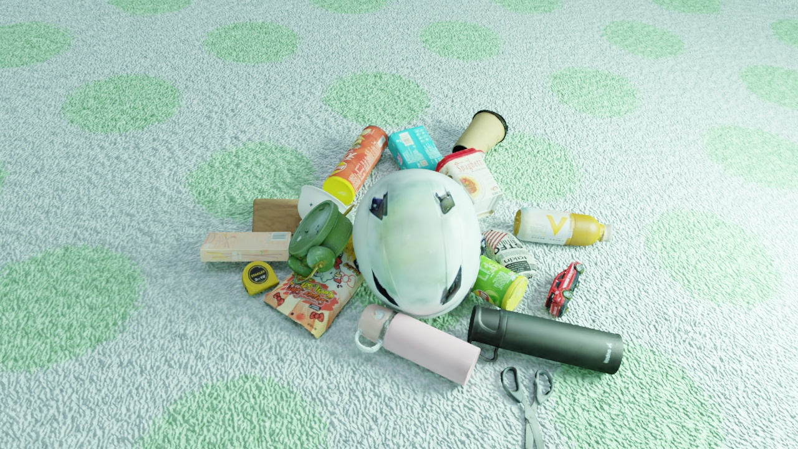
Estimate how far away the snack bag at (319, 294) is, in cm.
102.8
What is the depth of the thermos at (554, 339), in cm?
94.7
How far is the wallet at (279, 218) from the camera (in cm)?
115.3
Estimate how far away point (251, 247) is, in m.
1.052
